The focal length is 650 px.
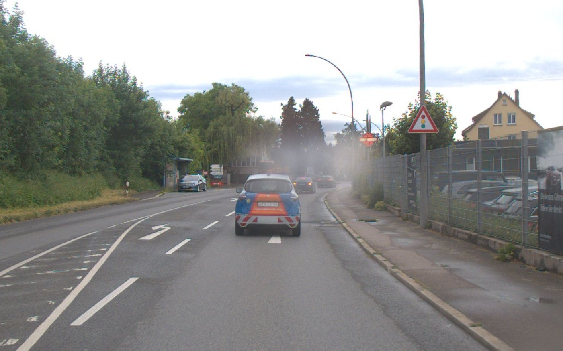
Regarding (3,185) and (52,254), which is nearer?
(52,254)

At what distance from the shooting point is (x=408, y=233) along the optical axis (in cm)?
1652

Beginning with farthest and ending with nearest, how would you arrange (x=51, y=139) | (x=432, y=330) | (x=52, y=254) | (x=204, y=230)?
(x=51, y=139)
(x=204, y=230)
(x=52, y=254)
(x=432, y=330)

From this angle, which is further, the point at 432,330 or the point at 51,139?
the point at 51,139

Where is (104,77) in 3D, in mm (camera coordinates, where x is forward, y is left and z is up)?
(48019, 13243, 7007)

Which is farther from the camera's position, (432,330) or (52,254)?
(52,254)

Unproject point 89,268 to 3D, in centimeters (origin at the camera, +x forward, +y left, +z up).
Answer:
(1044, 312, -144)

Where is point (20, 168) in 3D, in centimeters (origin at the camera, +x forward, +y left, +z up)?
(2872, 1175, 32)

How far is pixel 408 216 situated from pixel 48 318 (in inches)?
646

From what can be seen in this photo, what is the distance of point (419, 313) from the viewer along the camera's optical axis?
753 cm

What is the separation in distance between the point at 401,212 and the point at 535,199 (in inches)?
512

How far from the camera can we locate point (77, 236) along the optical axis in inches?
619

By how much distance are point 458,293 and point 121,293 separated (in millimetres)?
4255

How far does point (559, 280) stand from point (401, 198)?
48.9 ft

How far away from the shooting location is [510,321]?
264 inches

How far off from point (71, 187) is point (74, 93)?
5.18 m

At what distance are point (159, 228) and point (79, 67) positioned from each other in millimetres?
20108

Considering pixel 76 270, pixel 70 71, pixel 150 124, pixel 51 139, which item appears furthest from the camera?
pixel 150 124

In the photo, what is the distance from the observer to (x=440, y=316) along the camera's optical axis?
7.37 meters

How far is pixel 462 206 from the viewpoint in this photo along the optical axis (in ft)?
50.0

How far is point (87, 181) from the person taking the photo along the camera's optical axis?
35879mm

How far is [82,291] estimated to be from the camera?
27.7 feet

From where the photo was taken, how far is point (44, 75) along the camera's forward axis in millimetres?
29008
